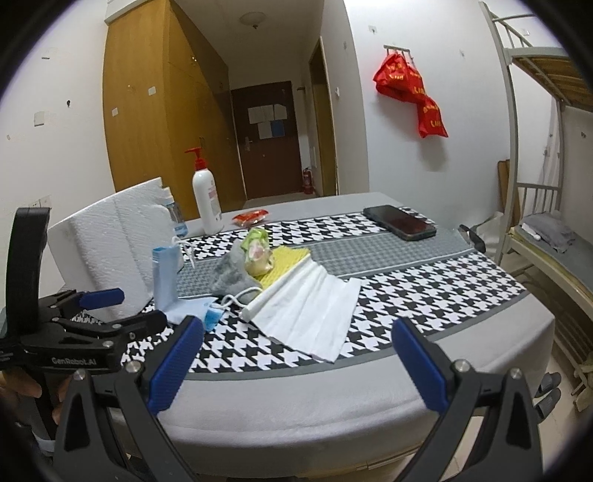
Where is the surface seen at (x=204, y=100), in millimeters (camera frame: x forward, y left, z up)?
(1866, 986, 1616)

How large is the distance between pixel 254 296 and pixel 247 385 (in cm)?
10.5

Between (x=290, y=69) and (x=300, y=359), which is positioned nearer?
(x=300, y=359)

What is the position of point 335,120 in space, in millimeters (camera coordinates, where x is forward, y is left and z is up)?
(1806, -350, 1208)

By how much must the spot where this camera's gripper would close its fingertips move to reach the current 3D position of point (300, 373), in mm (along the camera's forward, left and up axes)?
(43, -2, -65)

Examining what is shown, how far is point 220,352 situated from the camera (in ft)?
0.65

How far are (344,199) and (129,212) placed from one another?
20.44 inches

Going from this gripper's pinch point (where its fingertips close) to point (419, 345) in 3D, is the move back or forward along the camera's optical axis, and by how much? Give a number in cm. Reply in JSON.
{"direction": "back", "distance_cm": 5.1}

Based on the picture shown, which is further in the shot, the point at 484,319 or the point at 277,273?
the point at 277,273

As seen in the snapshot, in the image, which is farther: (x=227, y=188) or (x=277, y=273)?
(x=227, y=188)

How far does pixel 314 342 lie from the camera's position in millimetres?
199

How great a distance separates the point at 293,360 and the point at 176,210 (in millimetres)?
474

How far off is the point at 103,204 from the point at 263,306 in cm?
22.8

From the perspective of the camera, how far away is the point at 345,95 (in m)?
1.38

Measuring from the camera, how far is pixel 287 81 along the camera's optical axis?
3.08 m

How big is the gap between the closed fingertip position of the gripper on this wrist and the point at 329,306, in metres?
0.12

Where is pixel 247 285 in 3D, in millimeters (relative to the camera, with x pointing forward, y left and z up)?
(256, 57, -38)

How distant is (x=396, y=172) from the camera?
1.35 m

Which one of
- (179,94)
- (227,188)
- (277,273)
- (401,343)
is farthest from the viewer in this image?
(227,188)

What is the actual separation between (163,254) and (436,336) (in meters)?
0.30

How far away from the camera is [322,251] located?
1.177ft

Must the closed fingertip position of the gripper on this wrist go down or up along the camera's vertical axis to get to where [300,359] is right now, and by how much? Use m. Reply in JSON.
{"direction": "down", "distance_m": 0.058}

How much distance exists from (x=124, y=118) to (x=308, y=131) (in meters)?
2.90

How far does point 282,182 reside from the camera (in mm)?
3937

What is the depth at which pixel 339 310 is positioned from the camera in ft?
0.77

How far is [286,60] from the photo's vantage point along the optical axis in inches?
113.36

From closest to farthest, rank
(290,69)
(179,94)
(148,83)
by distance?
(148,83)
(179,94)
(290,69)
